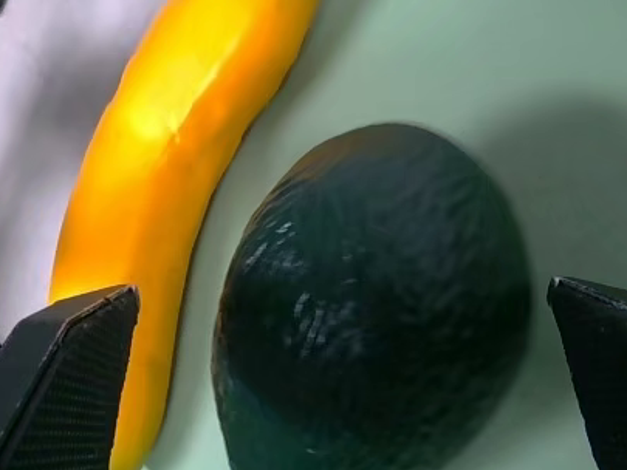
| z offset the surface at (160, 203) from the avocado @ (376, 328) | 2.9 inches |
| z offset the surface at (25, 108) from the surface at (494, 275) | 7.4 inches |
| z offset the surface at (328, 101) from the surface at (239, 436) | 2.5 inches |
